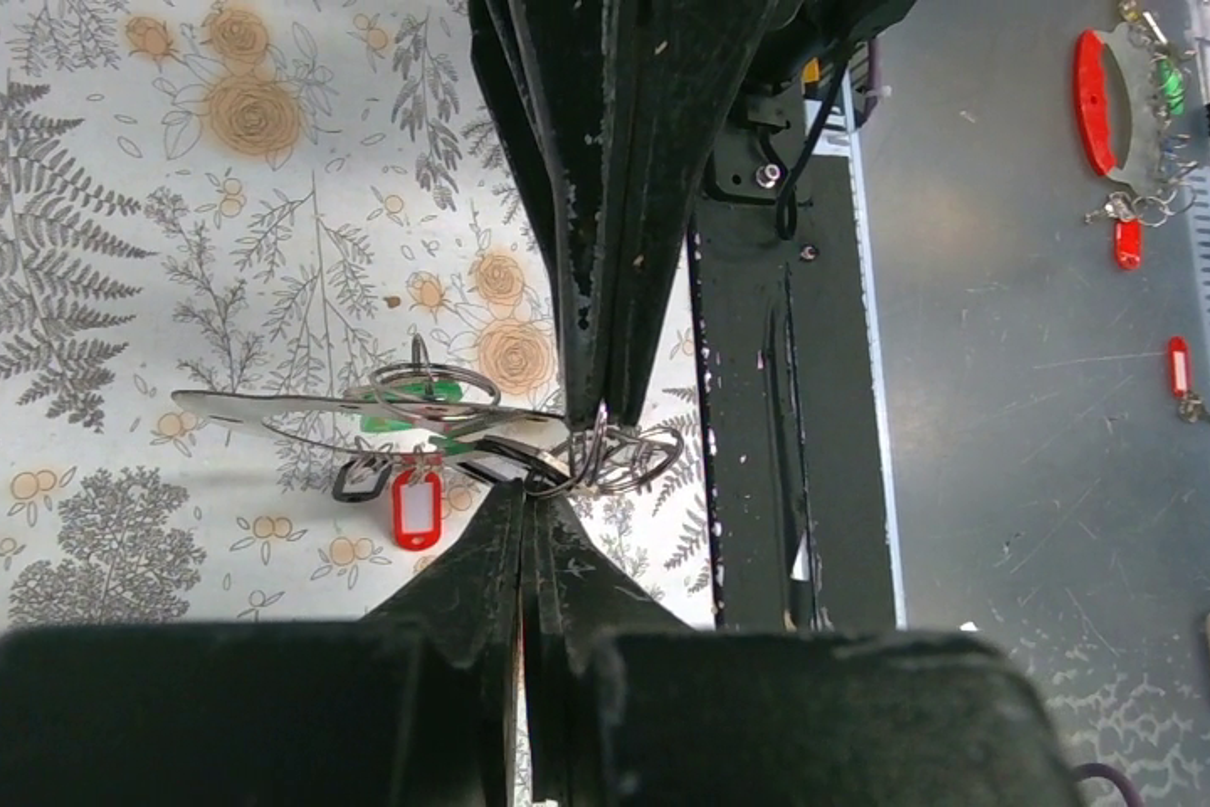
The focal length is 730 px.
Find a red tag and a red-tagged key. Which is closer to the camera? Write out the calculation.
Red tag: at (412, 496), depth ≈ 34.9 cm
Red-tagged key: at (1180, 360), depth ≈ 55.3 cm
Compare the depths: 34.9 < 55.3
Answer: red tag
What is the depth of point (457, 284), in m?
0.371
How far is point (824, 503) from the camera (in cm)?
42.6
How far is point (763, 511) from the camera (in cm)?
41.4
